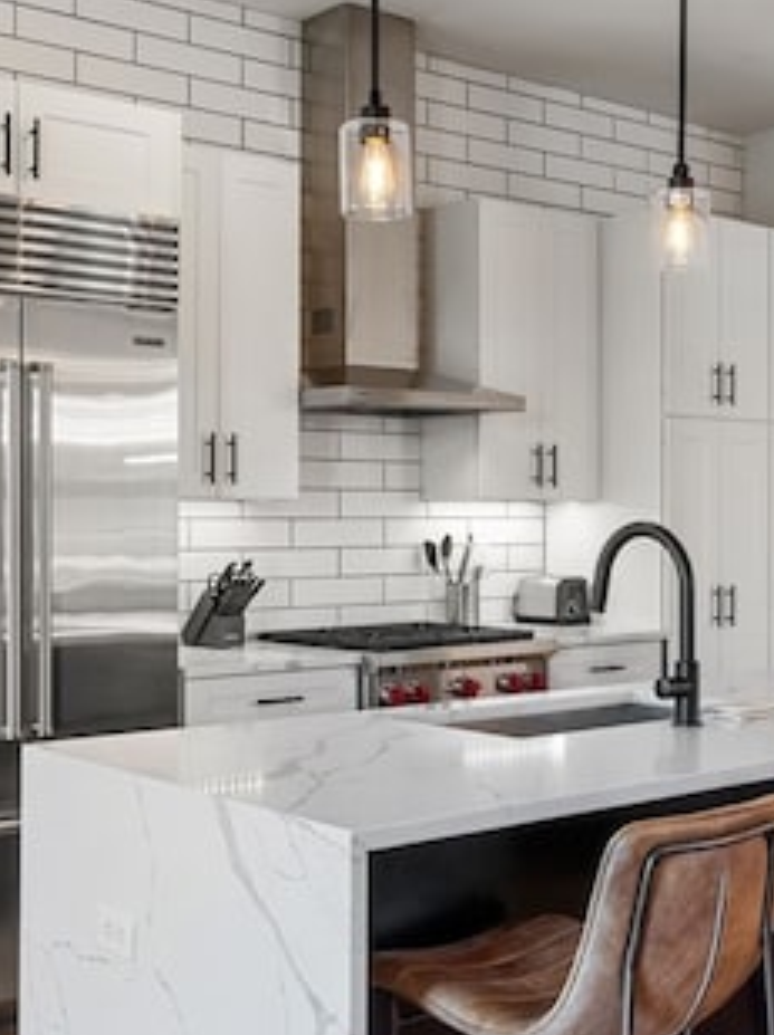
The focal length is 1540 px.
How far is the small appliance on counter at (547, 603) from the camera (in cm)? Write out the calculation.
Edge pixels: (512, 600), (589, 600)
True size ≈ 27.4 cm
Apparent size = 589 − 512 = 77 px
Depth = focal length × true size / apparent size = 1540 × 27.4 / 77 = 548.0 cm
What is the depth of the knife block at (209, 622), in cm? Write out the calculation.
Edge pixels: (182, 626), (246, 626)
True size ≈ 20.3 cm
Apparent size = 246 − 182 = 64 px
Depth = focal length × true size / apparent size = 1540 × 20.3 / 64 = 488.5 cm
